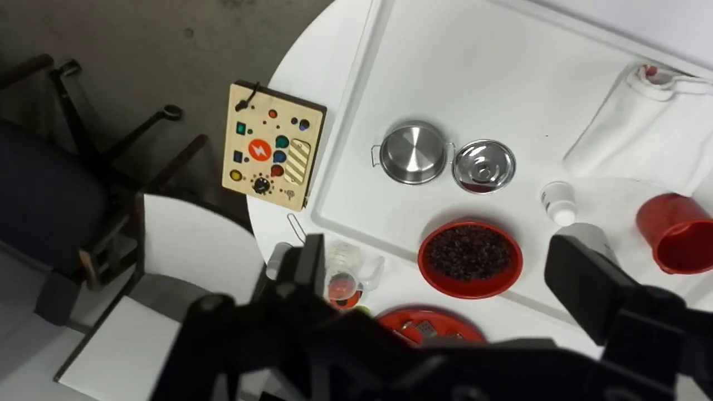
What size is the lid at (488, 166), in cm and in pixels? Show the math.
Physical size ≈ 9.2 cm
Edge pixels: (453, 166), (515, 166)
Size in the image = 515 − 453 = 62 px
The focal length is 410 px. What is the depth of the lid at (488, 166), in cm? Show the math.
Distance = focal length × physical size / size in the image = 410 × 9.2 / 62 = 60.8 cm
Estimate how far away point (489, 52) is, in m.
0.55
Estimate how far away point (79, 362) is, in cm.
127.5
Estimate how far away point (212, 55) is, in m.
1.60
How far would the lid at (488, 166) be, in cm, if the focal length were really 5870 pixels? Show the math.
Distance = focal length × physical size / size in the image = 5870 × 9.2 / 62 = 871.0 cm
